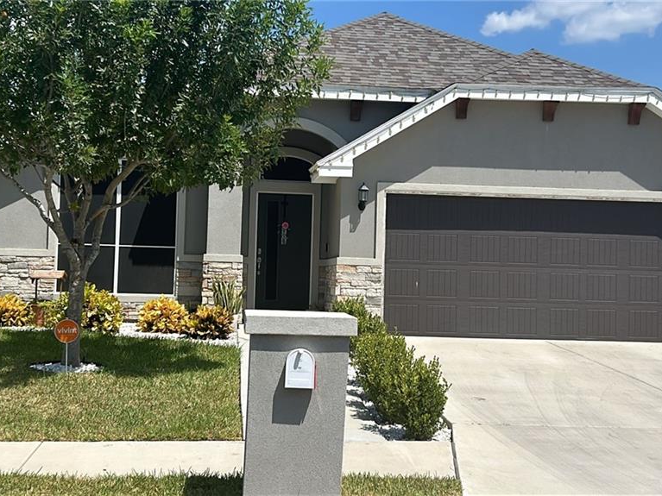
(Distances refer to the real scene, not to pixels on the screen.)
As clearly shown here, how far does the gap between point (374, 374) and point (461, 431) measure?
1.03 meters

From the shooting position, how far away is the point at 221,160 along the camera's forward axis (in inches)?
297

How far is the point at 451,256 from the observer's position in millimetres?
11669

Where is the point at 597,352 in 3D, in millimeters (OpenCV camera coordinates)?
(4321, 1692, 10588)

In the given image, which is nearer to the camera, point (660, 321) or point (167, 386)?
point (167, 386)

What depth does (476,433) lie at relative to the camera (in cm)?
613

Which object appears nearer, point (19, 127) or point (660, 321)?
point (19, 127)

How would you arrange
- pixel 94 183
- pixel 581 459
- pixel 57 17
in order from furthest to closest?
pixel 94 183 → pixel 57 17 → pixel 581 459

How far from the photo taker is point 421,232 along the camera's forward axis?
11697 mm

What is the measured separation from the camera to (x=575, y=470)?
17.1 ft

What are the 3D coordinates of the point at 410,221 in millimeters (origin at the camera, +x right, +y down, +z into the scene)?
(1416, -477, 11676)

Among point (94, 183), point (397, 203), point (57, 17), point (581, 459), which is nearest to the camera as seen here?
point (581, 459)

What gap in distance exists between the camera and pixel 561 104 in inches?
462

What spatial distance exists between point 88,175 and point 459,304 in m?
6.75

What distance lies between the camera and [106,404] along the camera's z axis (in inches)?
258

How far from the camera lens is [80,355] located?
333 inches

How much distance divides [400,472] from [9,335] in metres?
6.83

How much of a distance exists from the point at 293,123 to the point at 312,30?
1.37 meters

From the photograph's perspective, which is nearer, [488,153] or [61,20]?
[61,20]

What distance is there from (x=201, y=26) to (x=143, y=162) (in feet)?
5.56

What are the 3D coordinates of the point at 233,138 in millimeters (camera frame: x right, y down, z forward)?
(-1096, -1232, 7385)

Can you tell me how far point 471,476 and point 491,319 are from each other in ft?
22.8

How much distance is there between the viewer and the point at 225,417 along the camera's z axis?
626cm
